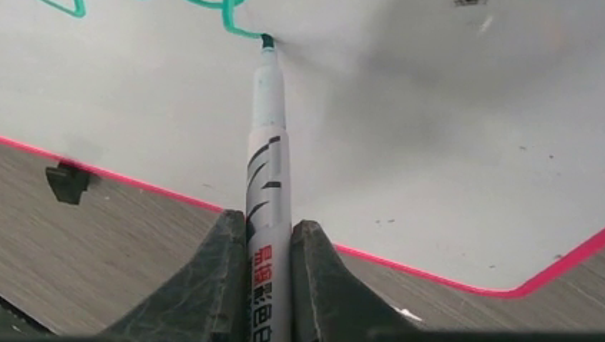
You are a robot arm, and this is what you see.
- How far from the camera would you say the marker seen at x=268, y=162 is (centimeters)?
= 14.3
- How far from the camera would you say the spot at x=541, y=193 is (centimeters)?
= 20.9
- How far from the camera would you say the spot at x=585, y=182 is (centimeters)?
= 19.4
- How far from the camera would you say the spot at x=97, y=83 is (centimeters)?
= 24.2
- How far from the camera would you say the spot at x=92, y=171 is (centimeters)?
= 35.0
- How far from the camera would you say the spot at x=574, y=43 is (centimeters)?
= 13.9
